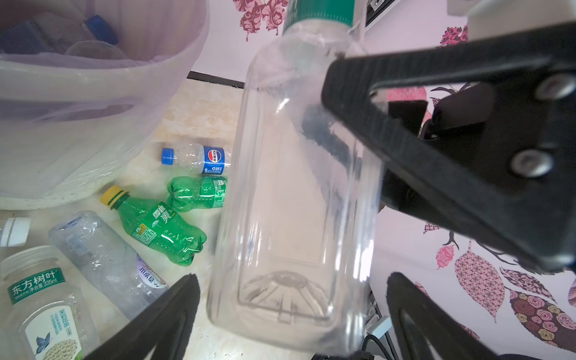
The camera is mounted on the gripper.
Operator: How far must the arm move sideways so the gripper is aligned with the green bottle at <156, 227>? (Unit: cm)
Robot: left 20 centimeters
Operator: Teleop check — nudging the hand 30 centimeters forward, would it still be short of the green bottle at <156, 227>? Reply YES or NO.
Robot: NO
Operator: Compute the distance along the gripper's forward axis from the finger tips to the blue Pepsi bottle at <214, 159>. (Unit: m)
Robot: 0.32 meters
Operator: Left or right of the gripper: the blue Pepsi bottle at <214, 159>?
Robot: left
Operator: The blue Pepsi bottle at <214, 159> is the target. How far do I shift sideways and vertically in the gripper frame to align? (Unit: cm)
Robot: left 15 centimeters and down 8 centimeters
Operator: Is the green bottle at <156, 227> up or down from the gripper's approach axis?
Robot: down
